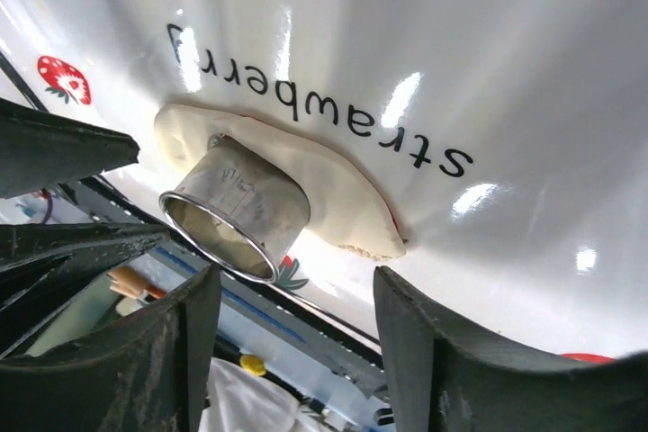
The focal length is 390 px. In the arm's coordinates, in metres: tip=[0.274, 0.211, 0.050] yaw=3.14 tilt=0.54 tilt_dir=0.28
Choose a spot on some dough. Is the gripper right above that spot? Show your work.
Dough: at (351, 220)
Spot straight below the gripper: (334, 214)
Gap right in the picture ≈ 0.008 m
Gap up in the picture ≈ 0.003 m
Picture right, in the arm's axes = (cos(yaw), sin(yaw)) = (cos(3.14), sin(3.14)) = (-1.000, 0.002)
Picture up, in the arm's axes = (-sin(yaw), cos(yaw)) = (-0.002, -1.000)
Move = gap right × picture right + gap up × picture up = 0.008 × (-1.000, 0.002) + 0.003 × (-0.002, -1.000) = (-0.008, -0.003) m
Target = tip + move = (0.274, 0.211) + (-0.008, -0.003) = (0.266, 0.208) m
Length of the move = √((-0.008)² + (-0.003)²) = 0.009 m
Lined up (within 0.02 m)? 0.009 < 0.02, so yes
